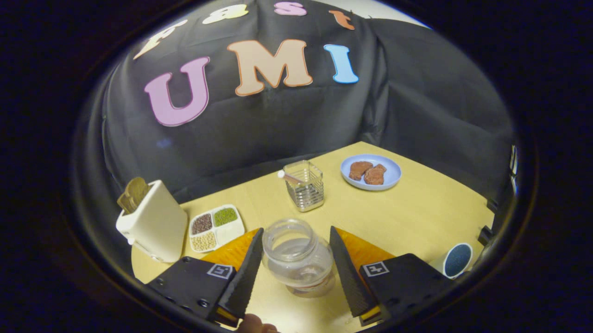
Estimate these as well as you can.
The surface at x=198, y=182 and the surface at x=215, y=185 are 7.7 cm apart.
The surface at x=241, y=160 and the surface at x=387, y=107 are 101.4 cm apart.
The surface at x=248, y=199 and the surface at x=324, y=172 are 27.7 cm apart.
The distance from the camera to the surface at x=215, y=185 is 57.5 cm.
